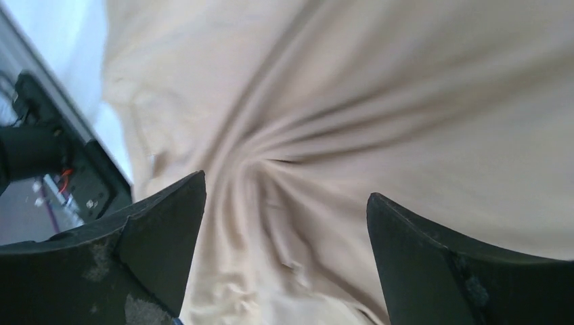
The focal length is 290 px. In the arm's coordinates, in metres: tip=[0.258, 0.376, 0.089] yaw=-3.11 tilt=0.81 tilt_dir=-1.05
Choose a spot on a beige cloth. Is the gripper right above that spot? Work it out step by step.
Beige cloth: pixel (332, 101)
Going straight down, the gripper lands at: (328, 170)
Error right in the picture: about 0.002 m
Error up in the picture: about 0.049 m
Picture right, in the arm's axes = (cos(yaw), sin(yaw)) = (cos(-3.11), sin(-3.11)) = (-1.000, -0.032)
Picture up, in the arm's axes = (-sin(yaw), cos(yaw)) = (0.032, -1.000)
Move = error right * picture right + error up * picture up = 0.002 * (-1.000, -0.032) + 0.049 * (0.032, -1.000) = (0.000, -0.049) m
New position = tip + move = (0.258, 0.376) + (0.000, -0.049) = (0.258, 0.327) m
Distance to move = sqrt(0.000^2 + (-0.049)^2) = 0.049 m
Lined up (within 0.02 m)? 0.049 >= 0.02, so no
